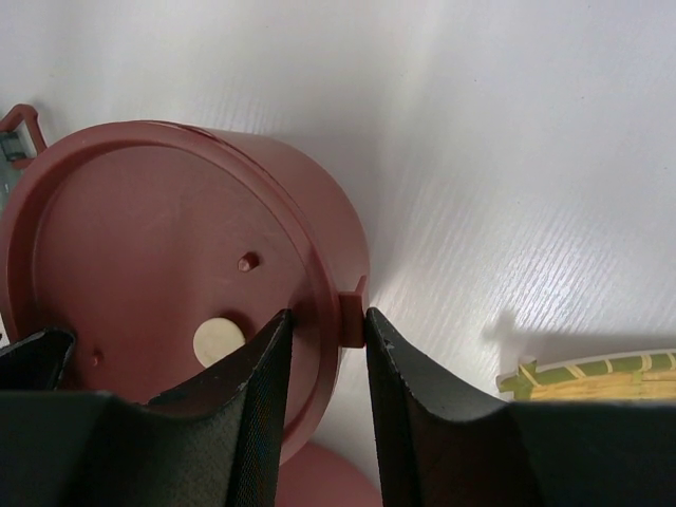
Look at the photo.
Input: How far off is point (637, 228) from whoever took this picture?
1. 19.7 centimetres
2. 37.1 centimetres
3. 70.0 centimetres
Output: 1
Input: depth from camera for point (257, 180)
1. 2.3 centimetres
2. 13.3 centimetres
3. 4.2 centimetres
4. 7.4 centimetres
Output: 2
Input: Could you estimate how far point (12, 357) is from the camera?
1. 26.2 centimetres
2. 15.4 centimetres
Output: 2
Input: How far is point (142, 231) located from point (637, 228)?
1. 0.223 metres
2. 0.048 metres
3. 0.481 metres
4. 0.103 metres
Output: 1
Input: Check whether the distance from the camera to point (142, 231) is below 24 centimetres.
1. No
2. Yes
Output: 2
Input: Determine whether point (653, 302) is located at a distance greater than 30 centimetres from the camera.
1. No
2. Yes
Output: 1
